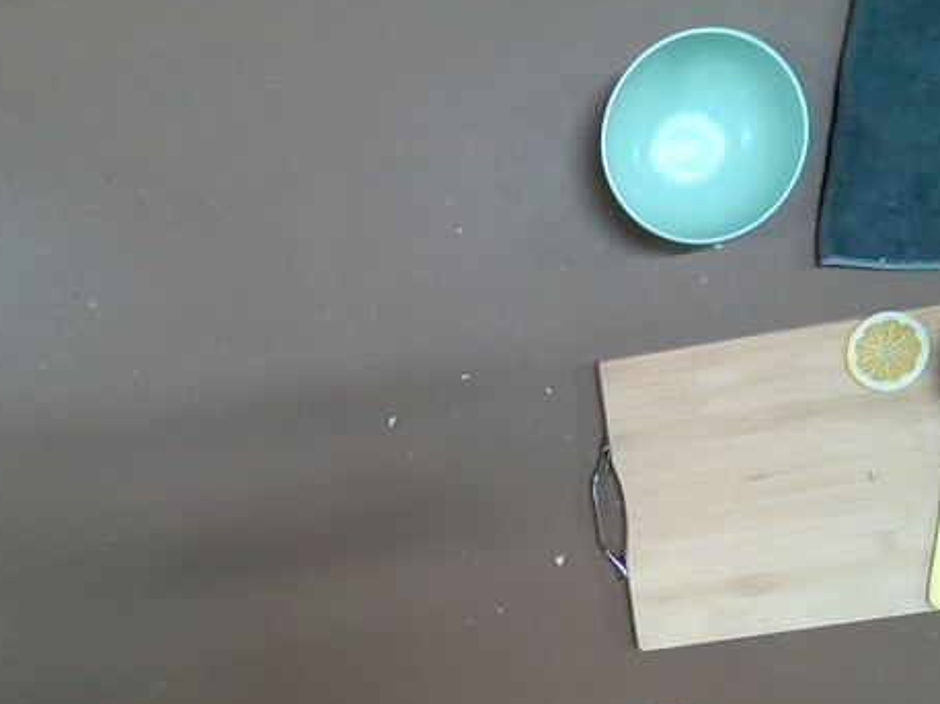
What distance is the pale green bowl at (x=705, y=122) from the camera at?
The depth is 21.7 inches.
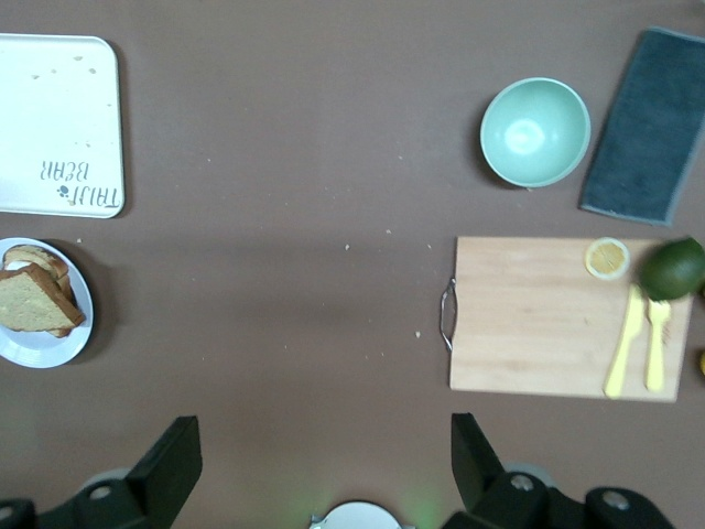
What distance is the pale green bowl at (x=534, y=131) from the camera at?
The depth is 22.8 inches.
